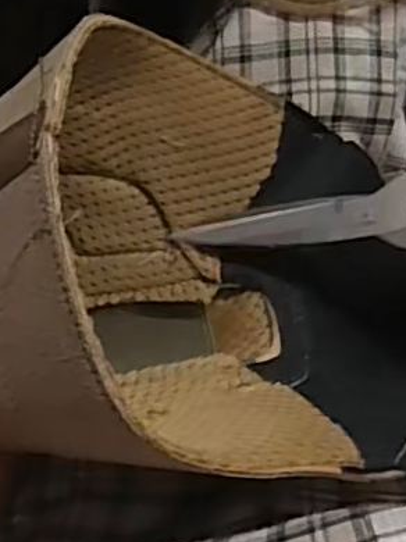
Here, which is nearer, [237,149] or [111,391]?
[111,391]

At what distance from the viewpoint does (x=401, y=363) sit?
32.8cm

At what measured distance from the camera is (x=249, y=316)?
32.9 centimetres

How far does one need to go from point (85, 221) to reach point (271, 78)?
10.1 cm

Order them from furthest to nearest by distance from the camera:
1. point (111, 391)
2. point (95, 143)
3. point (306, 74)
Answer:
point (306, 74), point (95, 143), point (111, 391)

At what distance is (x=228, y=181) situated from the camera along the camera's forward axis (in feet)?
1.07

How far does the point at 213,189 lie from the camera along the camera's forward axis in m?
0.33

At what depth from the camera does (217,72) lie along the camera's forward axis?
318 mm

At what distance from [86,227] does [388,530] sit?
0.17m

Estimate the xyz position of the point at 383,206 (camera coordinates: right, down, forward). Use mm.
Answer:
(70, -25, 315)

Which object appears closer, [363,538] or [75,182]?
[363,538]

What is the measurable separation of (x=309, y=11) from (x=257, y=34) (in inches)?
0.96

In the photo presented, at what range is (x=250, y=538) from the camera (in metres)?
0.23

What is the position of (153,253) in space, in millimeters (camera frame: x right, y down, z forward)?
(-20, -7, 329)

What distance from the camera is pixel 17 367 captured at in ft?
0.72

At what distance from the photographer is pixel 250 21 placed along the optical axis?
1.145ft

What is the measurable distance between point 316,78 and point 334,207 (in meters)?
0.07

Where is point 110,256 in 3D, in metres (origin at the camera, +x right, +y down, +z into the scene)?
(-0.037, -0.006, 0.329)

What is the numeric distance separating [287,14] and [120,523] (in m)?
0.22

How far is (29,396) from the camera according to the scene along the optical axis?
223mm

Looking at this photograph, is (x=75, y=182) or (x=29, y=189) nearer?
(x=29, y=189)

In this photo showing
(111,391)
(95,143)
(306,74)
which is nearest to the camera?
(111,391)

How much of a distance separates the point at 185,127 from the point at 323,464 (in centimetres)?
14.4
